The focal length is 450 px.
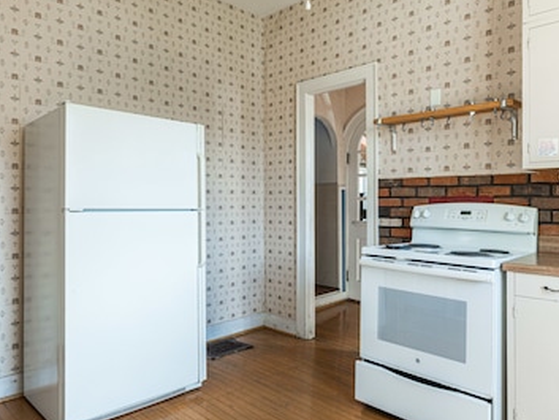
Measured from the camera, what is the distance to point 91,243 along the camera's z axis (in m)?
2.38

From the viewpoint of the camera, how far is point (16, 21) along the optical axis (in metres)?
2.80

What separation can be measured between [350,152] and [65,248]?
4077 millimetres

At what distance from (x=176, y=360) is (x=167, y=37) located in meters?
2.45

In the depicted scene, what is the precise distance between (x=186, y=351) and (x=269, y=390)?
1.94 ft

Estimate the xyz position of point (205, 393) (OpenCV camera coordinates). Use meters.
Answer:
(-0.47, 1.16, 2.82)

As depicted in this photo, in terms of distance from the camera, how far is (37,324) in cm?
260

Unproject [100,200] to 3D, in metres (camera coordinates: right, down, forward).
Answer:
(-0.95, -0.05, 2.42)

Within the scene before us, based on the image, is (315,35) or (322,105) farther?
(322,105)

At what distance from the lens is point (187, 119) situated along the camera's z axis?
373 centimetres

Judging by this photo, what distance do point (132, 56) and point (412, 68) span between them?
2035mm

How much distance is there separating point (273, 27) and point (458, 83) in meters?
2.04

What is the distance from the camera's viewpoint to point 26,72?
284cm

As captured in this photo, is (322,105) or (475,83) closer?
(475,83)

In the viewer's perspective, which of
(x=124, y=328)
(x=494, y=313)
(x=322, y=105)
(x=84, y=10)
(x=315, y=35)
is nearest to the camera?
(x=494, y=313)

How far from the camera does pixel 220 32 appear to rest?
13.1 feet

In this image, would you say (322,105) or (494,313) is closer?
(494,313)

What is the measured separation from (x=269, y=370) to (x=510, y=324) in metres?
1.71

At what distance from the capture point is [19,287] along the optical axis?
281 cm

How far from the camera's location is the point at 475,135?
2.78 m

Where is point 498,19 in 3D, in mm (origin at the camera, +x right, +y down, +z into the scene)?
(1301, -1129, 2674)

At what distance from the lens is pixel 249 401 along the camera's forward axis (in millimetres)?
2707

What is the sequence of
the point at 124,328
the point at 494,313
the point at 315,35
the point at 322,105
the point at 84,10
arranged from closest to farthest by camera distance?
1. the point at 494,313
2. the point at 124,328
3. the point at 84,10
4. the point at 315,35
5. the point at 322,105
